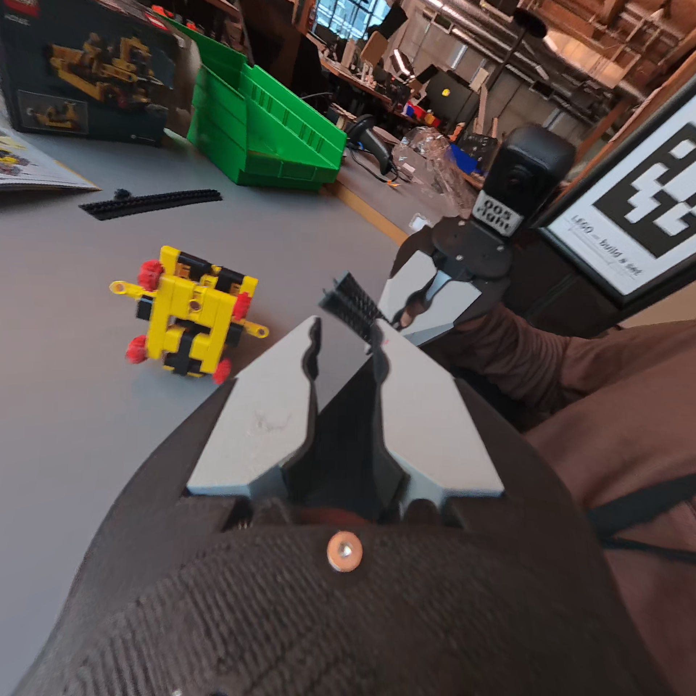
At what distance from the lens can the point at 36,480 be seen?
0.438 ft

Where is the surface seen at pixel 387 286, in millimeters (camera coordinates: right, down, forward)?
(31, -48, 231)

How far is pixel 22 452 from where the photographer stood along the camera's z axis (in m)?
0.137

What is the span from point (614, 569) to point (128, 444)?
11.91 inches

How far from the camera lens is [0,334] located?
0.539 feet

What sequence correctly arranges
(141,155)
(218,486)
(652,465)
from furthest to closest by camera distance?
1. (141,155)
2. (652,465)
3. (218,486)

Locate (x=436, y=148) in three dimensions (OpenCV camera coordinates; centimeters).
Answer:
(22.5, -50.7, 74.3)

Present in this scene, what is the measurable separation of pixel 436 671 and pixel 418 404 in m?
0.054

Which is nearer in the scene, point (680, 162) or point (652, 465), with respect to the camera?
point (652, 465)

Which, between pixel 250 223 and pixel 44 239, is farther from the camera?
pixel 250 223

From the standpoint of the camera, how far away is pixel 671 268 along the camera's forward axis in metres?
0.521

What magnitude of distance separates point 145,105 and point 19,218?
0.708ft

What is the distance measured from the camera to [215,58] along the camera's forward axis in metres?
0.516

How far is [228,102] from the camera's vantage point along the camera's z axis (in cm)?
36.0

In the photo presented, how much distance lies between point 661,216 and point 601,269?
11.1 cm

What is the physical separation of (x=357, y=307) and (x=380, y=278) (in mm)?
284

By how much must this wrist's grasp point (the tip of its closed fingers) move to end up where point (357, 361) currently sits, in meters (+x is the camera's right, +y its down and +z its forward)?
(0.009, 0.028, 0.137)

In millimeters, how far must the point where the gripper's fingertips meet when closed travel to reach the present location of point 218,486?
103

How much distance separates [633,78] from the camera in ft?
14.713

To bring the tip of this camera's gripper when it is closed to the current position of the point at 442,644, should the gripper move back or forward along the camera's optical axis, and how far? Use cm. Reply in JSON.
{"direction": "back", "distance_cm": 11.2}

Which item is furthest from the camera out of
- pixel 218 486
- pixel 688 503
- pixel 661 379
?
pixel 661 379

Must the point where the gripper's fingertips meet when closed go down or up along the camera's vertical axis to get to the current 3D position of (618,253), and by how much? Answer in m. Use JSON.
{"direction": "up", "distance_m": 0.165}

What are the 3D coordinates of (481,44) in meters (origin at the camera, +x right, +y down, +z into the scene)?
(2.191, -4.987, 4.802)

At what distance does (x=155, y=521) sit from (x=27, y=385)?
0.541 ft

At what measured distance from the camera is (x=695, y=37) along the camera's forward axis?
3457 mm

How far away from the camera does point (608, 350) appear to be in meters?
0.341

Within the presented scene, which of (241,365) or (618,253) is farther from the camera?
(618,253)
